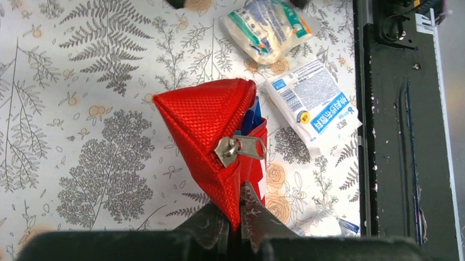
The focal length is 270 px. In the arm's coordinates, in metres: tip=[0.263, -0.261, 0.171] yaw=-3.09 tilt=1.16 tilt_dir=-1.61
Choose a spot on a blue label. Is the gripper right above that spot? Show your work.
Blue label: pixel (338, 104)
Where the gripper would land: (208, 208)
Offset right in the image ≈ 0.158 m
Offset up in the image ≈ 0.133 m
Image right, in the arm's axes = (cos(yaw), sin(yaw)) = (cos(-3.09), sin(-3.09)) = (-0.999, -0.052)
Image up, in the arm's axes = (-sin(yaw), cos(yaw)) = (0.052, -0.999)
Move = offset right × image right + offset up × image up = 0.158 × (-0.999, -0.052) + 0.133 × (0.052, -0.999) = (-0.151, -0.141) m
New position = tip + move = (0.263, -0.261) + (-0.151, -0.141) = (0.112, -0.402) m
Distance to move = √((-0.151)² + (-0.141)²) = 0.207 m
Lined up (within 0.02 m)? 0.207 ≥ 0.02, so no
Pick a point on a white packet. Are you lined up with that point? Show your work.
White packet: pixel (319, 112)
Where the gripper would land: (208, 208)
Offset right in the image ≈ 0.130 m
Offset up in the image ≈ 0.116 m
Image right, in the arm's axes = (cos(yaw), sin(yaw)) = (cos(-3.09), sin(-3.09)) = (-0.999, -0.052)
Image up, in the arm's axes = (-sin(yaw), cos(yaw)) = (0.052, -0.999)
Move = offset right × image right + offset up × image up = 0.130 × (-0.999, -0.052) + 0.116 × (0.052, -0.999) = (-0.124, -0.123) m
New position = tip + move = (0.263, -0.261) + (-0.124, -0.123) = (0.139, -0.384) m
Distance to move = √((-0.124)² + (-0.123)²) = 0.175 m
Lined up (within 0.02 m)? 0.175 ≥ 0.02, so no
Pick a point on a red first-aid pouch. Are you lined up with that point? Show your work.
Red first-aid pouch: pixel (202, 109)
Where the gripper would land: (208, 208)
Offset right in the image ≈ -0.023 m
Offset up in the image ≈ 0.016 m
Image right, in the arm's axes = (cos(yaw), sin(yaw)) = (cos(-3.09), sin(-3.09)) = (-0.999, -0.052)
Image up, in the arm's axes = (-sin(yaw), cos(yaw)) = (0.052, -0.999)
Move = offset right × image right + offset up × image up = -0.023 × (-0.999, -0.052) + 0.016 × (0.052, -0.999) = (0.024, -0.015) m
New position = tip + move = (0.263, -0.261) + (0.024, -0.015) = (0.287, -0.276) m
Distance to move = √(0.024² + (-0.015)²) = 0.028 m
Lined up (within 0.02 m)? 0.028 ≥ 0.02, so no
